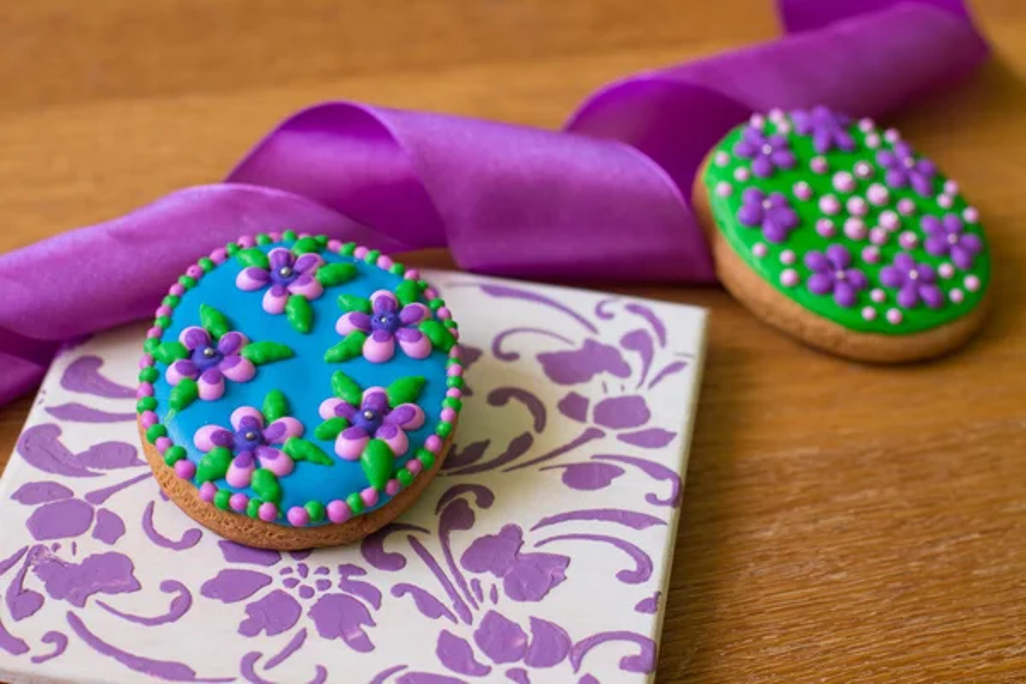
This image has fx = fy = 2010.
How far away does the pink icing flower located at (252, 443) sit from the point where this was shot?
40.0 cm
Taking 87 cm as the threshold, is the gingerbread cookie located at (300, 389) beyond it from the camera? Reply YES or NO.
NO
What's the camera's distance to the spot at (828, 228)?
45.9 cm
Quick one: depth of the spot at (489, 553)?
41.2 cm
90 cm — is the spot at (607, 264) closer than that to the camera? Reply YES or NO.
YES
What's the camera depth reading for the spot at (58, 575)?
40.1 cm
